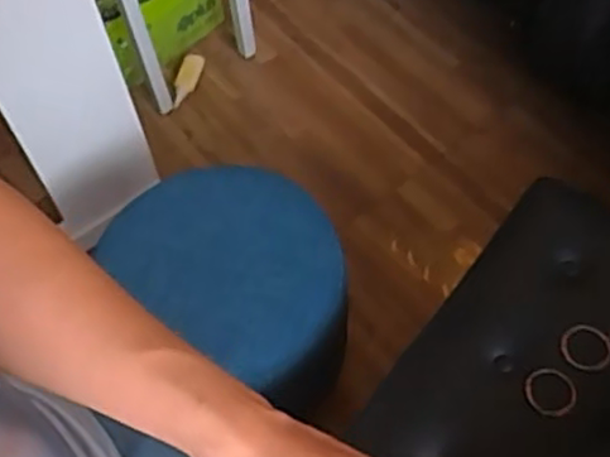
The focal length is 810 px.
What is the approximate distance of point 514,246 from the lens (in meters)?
1.087

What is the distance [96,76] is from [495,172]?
0.873 metres

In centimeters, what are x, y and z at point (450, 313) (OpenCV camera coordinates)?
(18.9, 11.1, 104.6)

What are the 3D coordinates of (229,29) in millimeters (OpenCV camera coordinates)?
(-210, -553, 2257)

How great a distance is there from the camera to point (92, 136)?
1.606 meters

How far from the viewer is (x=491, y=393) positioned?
965 mm

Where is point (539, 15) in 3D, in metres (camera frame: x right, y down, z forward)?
(0.518, -0.469, 1.758)

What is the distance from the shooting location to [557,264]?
1.060 meters

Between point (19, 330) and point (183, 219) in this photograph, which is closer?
point (19, 330)

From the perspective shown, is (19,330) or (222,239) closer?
(19,330)

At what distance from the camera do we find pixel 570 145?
176.5 centimetres

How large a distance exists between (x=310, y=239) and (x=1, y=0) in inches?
27.36

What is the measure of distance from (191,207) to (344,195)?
66.2 cm

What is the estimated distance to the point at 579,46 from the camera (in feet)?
5.538

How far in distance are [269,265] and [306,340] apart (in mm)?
129

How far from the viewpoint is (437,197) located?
71.08 inches

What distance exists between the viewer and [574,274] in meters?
1.052

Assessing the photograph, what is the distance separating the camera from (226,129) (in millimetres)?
2121

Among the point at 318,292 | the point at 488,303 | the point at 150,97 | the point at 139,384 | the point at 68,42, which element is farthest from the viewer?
the point at 150,97

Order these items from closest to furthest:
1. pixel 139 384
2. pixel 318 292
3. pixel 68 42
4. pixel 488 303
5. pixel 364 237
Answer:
pixel 139 384
pixel 488 303
pixel 318 292
pixel 68 42
pixel 364 237

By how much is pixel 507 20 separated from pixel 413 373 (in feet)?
3.653

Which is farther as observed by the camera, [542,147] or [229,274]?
[542,147]

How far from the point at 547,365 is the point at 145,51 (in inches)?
53.39
